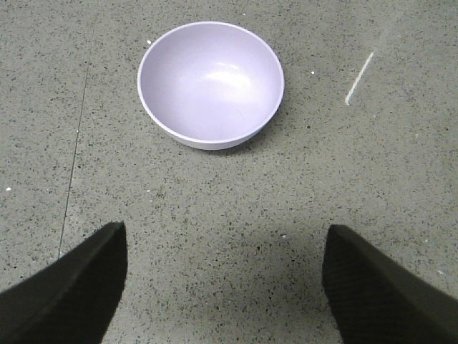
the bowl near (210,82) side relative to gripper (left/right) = left
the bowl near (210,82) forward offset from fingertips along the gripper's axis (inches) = 11
